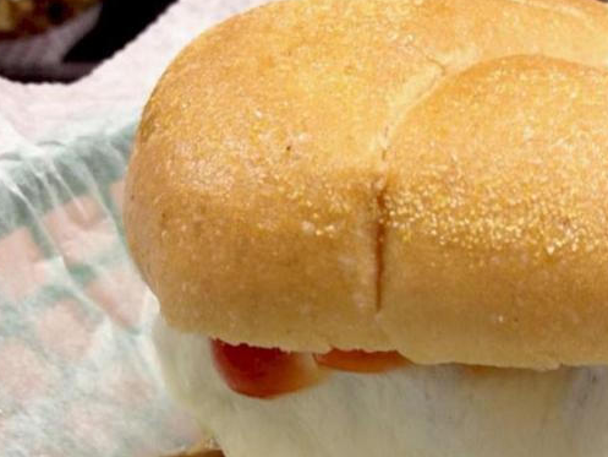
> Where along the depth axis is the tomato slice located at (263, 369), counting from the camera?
Its depth is about 239 mm.
